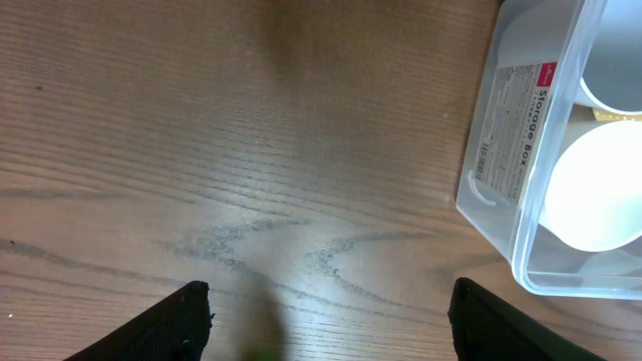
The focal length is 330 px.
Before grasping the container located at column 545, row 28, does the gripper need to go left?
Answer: no
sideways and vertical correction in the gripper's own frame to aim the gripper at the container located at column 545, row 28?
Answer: The sideways and vertical offset from the gripper's axis to the container located at column 545, row 28 is 123 mm to the right and 70 mm up.
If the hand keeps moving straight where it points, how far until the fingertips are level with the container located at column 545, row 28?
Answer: Measured along the approach axis, the fingertips are short of the container located at column 545, row 28 by 127 mm.
